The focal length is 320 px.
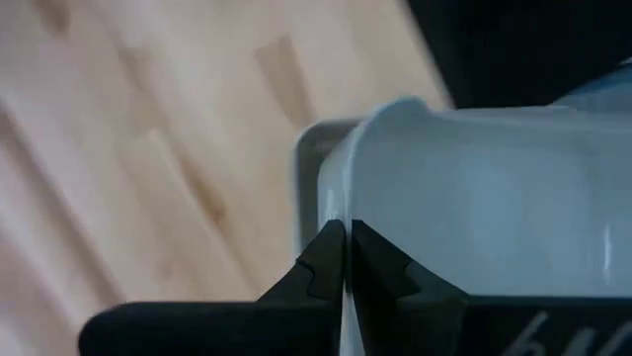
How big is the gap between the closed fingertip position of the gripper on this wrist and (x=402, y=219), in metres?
0.06

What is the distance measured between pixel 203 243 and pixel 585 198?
0.27 metres

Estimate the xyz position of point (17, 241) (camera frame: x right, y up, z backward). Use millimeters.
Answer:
(-234, -48, -246)

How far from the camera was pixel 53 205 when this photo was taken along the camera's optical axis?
0.817ft

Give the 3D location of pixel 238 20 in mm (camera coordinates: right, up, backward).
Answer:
(-66, 133, -264)

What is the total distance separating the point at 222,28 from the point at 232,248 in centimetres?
18.4

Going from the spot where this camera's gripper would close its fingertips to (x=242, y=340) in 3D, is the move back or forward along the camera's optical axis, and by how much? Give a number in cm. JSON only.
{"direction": "back", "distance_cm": 7.4}

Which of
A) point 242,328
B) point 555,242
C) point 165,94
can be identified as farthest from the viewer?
point 165,94

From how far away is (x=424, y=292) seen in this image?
0.06 m

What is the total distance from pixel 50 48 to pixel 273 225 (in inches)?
8.67

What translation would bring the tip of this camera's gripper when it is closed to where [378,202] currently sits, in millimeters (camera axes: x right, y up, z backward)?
(19, 9, -46)

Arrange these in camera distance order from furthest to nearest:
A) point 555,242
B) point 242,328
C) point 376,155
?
point 555,242 → point 376,155 → point 242,328

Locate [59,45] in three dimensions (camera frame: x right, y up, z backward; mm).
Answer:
(-199, 104, -244)

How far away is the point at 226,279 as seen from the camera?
0.27 metres

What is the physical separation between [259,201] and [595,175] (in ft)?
0.76

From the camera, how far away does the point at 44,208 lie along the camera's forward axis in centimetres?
24.8

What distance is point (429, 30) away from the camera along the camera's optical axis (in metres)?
0.28

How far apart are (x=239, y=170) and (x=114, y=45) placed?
0.452 feet

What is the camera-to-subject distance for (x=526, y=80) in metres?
0.28

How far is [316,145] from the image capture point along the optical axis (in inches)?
10.94

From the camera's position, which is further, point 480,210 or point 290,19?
point 290,19

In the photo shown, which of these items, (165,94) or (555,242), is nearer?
(555,242)

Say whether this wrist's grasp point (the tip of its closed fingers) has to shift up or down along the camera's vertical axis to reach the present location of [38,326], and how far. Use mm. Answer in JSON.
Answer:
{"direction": "down", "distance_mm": 97}

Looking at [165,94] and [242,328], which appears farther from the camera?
[165,94]

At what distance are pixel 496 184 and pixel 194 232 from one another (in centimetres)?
22.5

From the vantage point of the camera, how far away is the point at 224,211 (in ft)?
0.88

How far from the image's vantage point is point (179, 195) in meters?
0.26
